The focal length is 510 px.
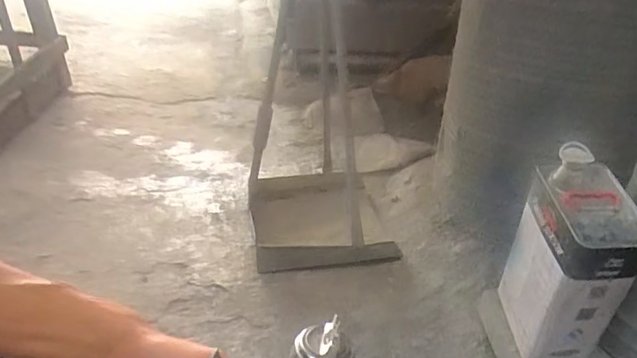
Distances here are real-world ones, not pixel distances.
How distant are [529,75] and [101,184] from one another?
36.46 inches

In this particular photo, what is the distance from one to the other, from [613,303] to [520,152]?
342mm

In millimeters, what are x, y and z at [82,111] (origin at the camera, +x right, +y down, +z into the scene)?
(-617, -172, 1541)

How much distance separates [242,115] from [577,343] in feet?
3.97

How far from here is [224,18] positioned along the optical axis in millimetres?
2507

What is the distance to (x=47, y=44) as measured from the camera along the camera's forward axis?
1.59m

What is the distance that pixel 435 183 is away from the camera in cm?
109.4

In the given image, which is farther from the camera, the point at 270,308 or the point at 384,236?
the point at 384,236

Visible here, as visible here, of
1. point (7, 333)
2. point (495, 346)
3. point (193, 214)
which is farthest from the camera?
point (193, 214)

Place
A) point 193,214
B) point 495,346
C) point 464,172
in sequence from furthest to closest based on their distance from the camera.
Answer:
point 193,214, point 464,172, point 495,346

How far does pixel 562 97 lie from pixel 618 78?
88 mm

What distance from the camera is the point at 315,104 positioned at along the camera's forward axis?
5.193ft

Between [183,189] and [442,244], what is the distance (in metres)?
0.59

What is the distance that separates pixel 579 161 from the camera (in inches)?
23.54

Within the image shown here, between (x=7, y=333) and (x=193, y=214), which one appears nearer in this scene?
(x=7, y=333)

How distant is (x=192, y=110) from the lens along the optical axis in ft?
5.23

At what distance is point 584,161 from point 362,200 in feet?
2.22

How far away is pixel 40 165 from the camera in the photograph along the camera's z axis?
50.40 inches

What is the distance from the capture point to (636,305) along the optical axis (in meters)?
0.63

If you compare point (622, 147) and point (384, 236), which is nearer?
point (622, 147)

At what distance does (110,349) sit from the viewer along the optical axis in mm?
377

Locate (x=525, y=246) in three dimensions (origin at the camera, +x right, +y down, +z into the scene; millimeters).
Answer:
(302, 97, 698)

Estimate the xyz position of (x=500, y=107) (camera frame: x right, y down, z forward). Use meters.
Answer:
(0.328, -0.128, 0.889)
